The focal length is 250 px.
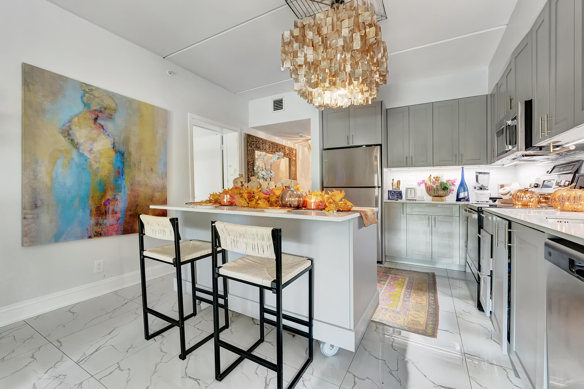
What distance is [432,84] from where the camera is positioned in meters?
3.71

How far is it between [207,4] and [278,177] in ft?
13.0

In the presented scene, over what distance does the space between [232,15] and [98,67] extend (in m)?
1.52

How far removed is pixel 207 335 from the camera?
5.98ft

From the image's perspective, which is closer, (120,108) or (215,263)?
(215,263)

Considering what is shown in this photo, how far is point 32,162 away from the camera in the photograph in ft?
6.98

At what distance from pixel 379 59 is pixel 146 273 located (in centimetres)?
345

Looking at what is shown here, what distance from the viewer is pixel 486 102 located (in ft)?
11.1

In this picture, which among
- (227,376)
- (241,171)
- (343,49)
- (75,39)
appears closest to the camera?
(227,376)

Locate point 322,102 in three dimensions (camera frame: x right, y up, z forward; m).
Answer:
(0.29, 0.88, 2.34)

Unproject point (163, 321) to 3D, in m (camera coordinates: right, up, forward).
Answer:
(-1.06, -1.05, 2.03)

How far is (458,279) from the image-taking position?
2967mm

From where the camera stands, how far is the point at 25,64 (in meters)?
2.10

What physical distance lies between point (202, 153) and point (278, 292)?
424cm

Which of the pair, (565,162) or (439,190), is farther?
(439,190)

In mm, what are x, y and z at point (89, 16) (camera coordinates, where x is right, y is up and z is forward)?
(-2032, 1787, 2459)

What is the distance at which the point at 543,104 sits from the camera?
170 centimetres

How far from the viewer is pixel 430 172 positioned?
3920 millimetres

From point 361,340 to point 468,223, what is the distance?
181 cm

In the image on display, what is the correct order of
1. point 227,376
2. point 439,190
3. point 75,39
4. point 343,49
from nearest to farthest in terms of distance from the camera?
1. point 227,376
2. point 343,49
3. point 75,39
4. point 439,190

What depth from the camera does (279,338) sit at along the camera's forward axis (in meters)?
1.24

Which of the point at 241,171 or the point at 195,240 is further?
the point at 241,171

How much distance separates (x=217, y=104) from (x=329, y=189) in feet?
7.70
